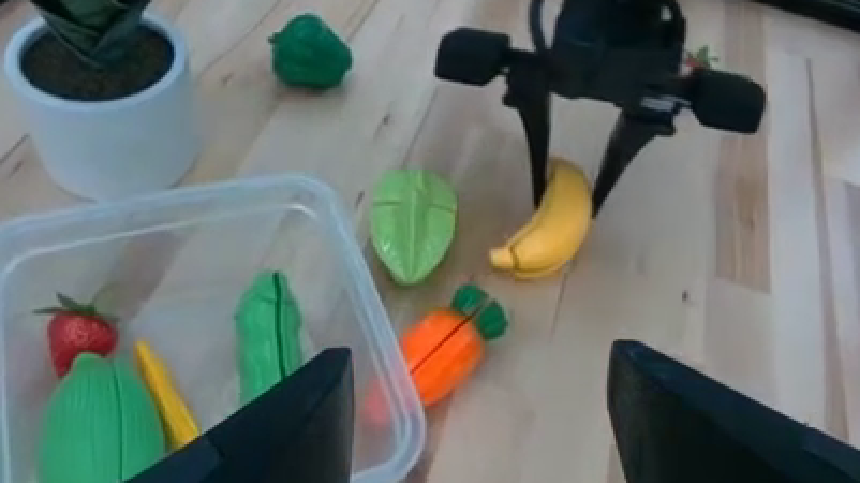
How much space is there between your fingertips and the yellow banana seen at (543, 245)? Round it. 0.31 meters.
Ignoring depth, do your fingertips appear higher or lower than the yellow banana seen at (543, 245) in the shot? In the shot, the fingertips appear lower than the yellow banana seen at (543, 245).
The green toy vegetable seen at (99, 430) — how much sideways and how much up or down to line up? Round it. Approximately 0.14 meters left and 0.11 meters down.
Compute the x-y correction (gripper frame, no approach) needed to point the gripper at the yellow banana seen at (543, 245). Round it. Go 0.06 meters right and 0.08 meters down.
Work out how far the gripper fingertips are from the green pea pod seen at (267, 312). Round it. Around 0.26 meters, I'd say.
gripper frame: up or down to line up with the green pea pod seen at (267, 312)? Go down.
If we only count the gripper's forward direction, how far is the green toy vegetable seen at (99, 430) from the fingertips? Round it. 0.15 meters from the fingertips.
